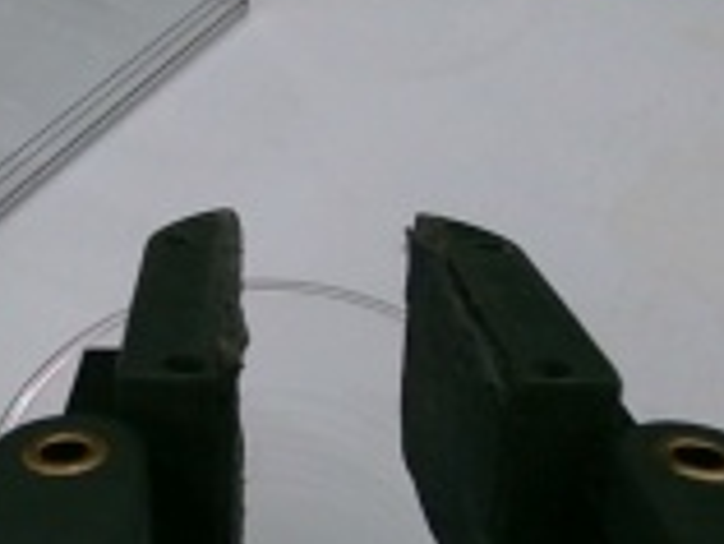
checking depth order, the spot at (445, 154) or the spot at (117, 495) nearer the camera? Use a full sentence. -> Weighing the spot at (445, 154) against the spot at (117, 495) for camera distance, the nearer is the spot at (117, 495).
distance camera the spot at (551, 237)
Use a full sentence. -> By my estimate, the spot at (551, 237) is 295mm from the camera.
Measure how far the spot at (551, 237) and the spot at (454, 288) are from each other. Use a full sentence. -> The actual distance between the spot at (551, 237) and the spot at (454, 288) is close to 208mm.
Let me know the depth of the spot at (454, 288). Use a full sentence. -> The photo places the spot at (454, 288) at a depth of 92mm.
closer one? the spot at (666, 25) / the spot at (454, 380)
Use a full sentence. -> Of the spot at (666, 25) and the spot at (454, 380), nearest the camera position is the spot at (454, 380).
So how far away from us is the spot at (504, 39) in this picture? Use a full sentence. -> The z-distance from the camera to the spot at (504, 39) is 363mm.
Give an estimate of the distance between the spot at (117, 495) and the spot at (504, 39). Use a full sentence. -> A straight line from the spot at (117, 495) to the spot at (504, 39) would be 320mm long.
